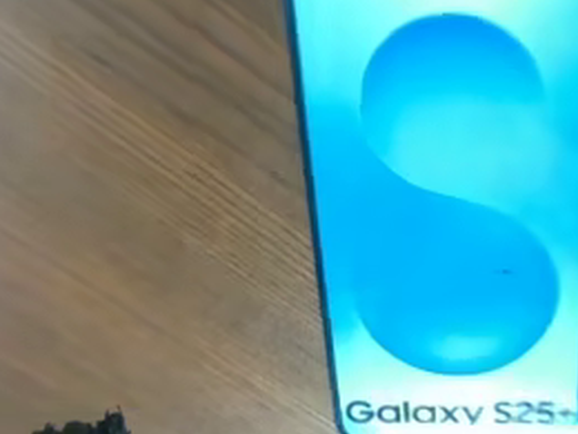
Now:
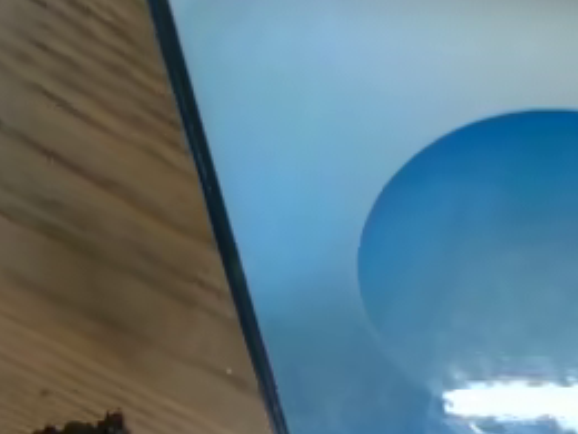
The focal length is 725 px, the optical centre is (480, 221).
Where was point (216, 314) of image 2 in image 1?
[280, 135]
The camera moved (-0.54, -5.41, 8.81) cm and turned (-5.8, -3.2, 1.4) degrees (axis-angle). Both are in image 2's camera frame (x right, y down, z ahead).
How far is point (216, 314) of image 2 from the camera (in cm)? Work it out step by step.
Match in image 1: (280, 135)
Lens distortion: small
With the camera's turn undone = (280, 135) rotated by (5.8, 3.2, -1.4) degrees = (317, 66)
Parallax in y = 66 − 314 = -248 px
Pixels from centre = 66 − 221 = -155 px
Depth = (focal length × move down − pixels from centre × move ahead) ÷ parallax = (725 × (-5.41) − (-155) × 8.81) ÷ (-248) = (-3922.25 − (-1365.55)) ÷ (-248) = -2556.7 ÷ (-248) = 10.3 cm
